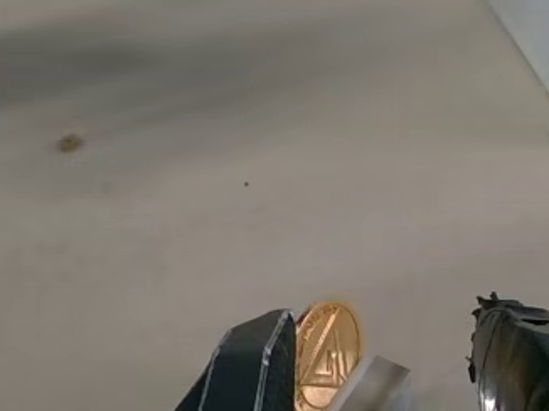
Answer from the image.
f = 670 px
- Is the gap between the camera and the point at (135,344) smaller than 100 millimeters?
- no
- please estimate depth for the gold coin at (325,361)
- about 133 millimeters
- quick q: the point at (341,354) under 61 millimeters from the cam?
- no
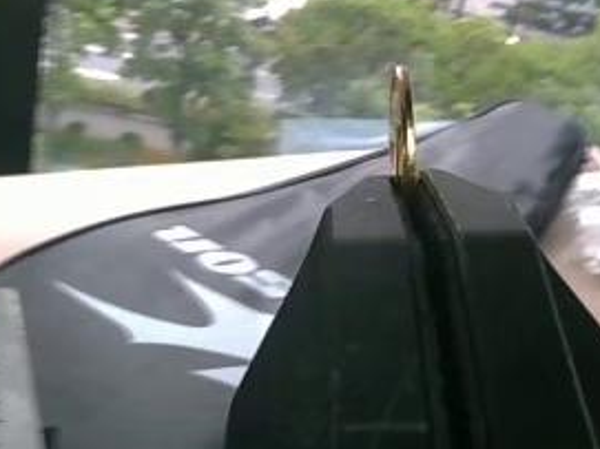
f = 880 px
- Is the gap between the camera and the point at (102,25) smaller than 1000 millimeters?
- yes
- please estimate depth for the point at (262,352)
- about 75 millimeters
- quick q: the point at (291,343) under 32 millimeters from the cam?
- no
